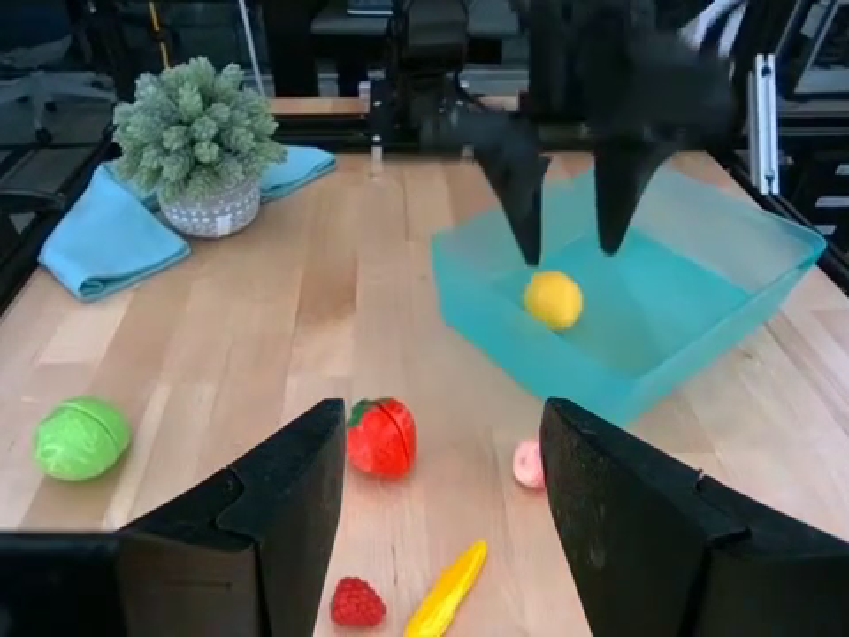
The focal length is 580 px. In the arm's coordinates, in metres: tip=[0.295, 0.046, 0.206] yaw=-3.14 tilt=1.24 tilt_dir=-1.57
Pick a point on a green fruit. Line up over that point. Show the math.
Green fruit: at (84, 432)
Going straight down, the gripper lands: below the picture
Error right in the picture ≈ -0.195 m
Error up in the picture ≈ 0.145 m
Picture right, in the arm's axes = (cos(yaw), sin(yaw)) = (cos(-3.14), sin(-3.14)) = (-1.000, -0.002)
Picture up, in the arm's axes = (-sin(yaw), cos(yaw)) = (0.002, -1.000)
Move = error right * picture right + error up * picture up = -0.195 * (-1.000, -0.002) + 0.145 * (0.002, -1.000) = (0.195, -0.145) m
Target = tip + move = (0.295, 0.046) + (0.195, -0.145) = (0.490, -0.099) m
Distance to move = sqrt(0.195^2 + (-0.145)^2) = 0.243 m
Lined up already (within 0.02 m)? 0.243 >= 0.02, so no
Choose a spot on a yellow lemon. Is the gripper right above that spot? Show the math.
Yellow lemon: at (552, 294)
Going straight down, the gripper lands: below the picture
Error right in the picture ≈ 0.105 m
Error up in the picture ≈ 0.272 m
Picture right, in the arm's axes = (cos(yaw), sin(yaw)) = (cos(-3.14), sin(-3.14)) = (-1.000, -0.002)
Picture up, in the arm's axes = (-sin(yaw), cos(yaw)) = (0.002, -1.000)
Move = error right * picture right + error up * picture up = 0.105 * (-1.000, -0.002) + 0.272 * (0.002, -1.000) = (-0.104, -0.272) m
Target = tip + move = (0.295, 0.046) + (-0.104, -0.272) = (0.191, -0.226) m
Distance to move = sqrt((-0.104)^2 + (-0.272)^2) = 0.291 m
Lined up (within 0.02 m)? 0.291 >= 0.02, so no
